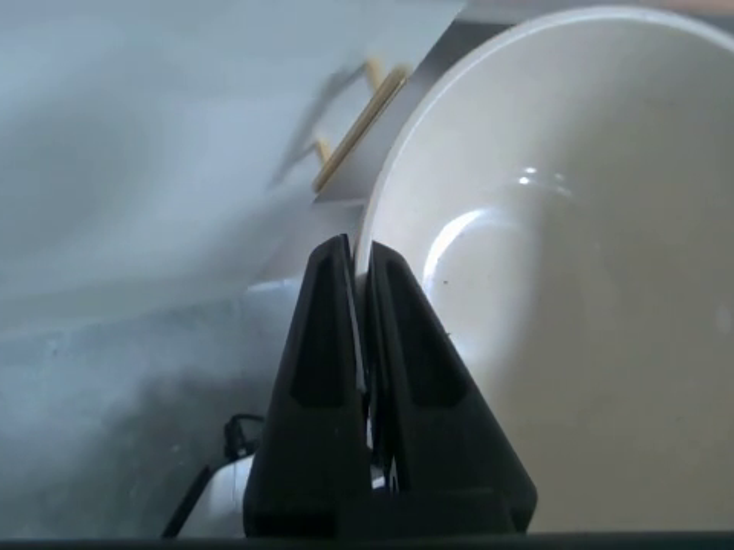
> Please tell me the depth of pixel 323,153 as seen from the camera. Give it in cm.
39.7
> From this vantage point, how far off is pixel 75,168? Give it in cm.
30.7
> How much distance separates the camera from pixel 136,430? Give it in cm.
78.2
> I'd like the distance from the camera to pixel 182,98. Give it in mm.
273
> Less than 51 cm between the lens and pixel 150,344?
Nope.
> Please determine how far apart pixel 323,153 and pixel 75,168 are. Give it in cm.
18.0
